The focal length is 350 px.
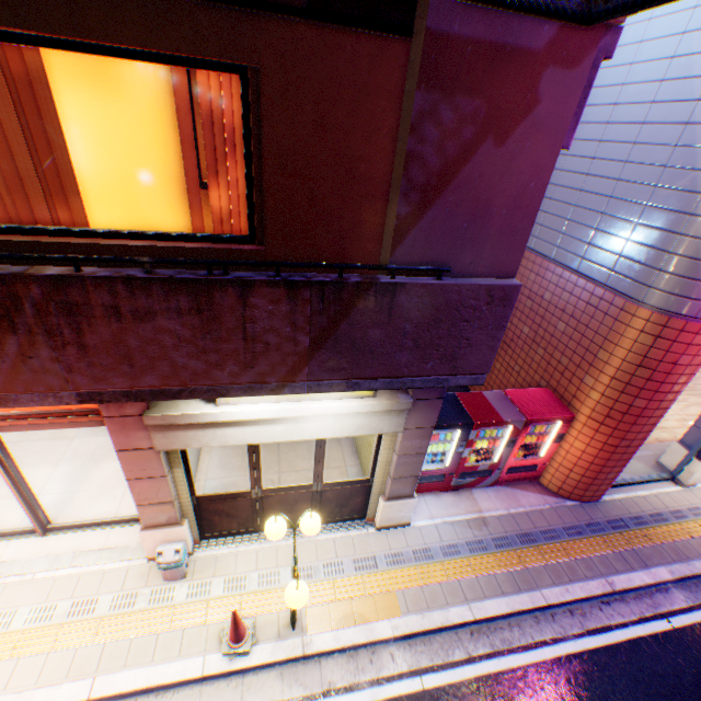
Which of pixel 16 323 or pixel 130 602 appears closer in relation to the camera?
pixel 16 323

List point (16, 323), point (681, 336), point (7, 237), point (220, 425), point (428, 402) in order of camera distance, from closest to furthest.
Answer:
point (16, 323) → point (7, 237) → point (220, 425) → point (428, 402) → point (681, 336)

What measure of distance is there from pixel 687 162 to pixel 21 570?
12.0m

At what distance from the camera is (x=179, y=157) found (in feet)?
12.8

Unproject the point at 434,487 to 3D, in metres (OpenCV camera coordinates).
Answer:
(1.79, 2.94, 7.49)

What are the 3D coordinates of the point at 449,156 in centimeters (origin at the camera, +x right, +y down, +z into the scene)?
(76, -150, 270)

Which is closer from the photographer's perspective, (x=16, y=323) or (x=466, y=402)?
(x=16, y=323)

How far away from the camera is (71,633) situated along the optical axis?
5031mm

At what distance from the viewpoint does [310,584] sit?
5.86 meters

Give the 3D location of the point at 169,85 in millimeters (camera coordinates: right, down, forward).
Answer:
(-1841, -2687, 3561)

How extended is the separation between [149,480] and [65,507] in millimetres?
3131

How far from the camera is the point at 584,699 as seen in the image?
513 centimetres

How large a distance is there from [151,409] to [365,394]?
2744 mm

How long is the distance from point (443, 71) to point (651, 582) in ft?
29.1

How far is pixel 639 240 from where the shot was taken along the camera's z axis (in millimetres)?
5777

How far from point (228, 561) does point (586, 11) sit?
7804mm

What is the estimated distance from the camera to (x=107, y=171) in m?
3.84

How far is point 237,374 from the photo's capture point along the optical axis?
324 cm

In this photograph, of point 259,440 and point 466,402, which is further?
point 466,402

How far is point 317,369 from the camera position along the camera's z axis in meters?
3.39

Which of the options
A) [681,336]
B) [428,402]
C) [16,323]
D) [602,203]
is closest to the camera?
[16,323]

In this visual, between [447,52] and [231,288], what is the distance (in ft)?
7.36

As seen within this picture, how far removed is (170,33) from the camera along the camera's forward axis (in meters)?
2.91
